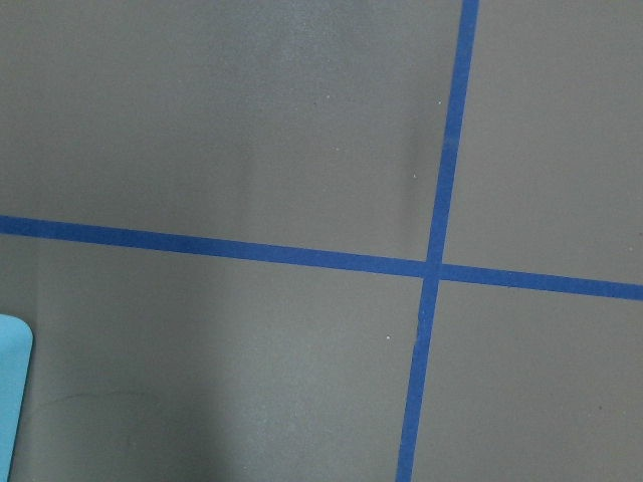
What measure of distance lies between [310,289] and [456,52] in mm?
165

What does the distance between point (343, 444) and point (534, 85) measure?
24.9 cm

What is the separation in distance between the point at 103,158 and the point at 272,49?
113mm

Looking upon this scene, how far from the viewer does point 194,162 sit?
264 mm

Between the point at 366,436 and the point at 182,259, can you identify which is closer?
the point at 182,259

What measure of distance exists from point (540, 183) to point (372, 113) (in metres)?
0.113

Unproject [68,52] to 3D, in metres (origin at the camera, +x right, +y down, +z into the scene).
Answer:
(-0.138, -0.102, 0.252)

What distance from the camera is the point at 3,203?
0.255 meters

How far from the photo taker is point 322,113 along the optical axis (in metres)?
0.269

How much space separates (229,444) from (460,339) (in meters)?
0.155

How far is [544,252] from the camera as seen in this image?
11.44 inches

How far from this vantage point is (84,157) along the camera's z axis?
0.844 ft

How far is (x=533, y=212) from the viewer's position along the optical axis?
28.7cm

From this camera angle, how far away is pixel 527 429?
11.81 inches

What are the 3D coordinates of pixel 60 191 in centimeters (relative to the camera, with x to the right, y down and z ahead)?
(-14.5, -2.7, 25.8)

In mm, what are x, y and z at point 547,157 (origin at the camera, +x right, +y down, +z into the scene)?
(139, -51, 285)

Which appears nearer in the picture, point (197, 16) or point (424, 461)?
point (197, 16)

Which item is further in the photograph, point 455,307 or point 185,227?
point 455,307

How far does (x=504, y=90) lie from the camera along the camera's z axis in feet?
0.915

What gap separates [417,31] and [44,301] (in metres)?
0.264

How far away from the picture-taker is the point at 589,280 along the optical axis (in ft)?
0.969
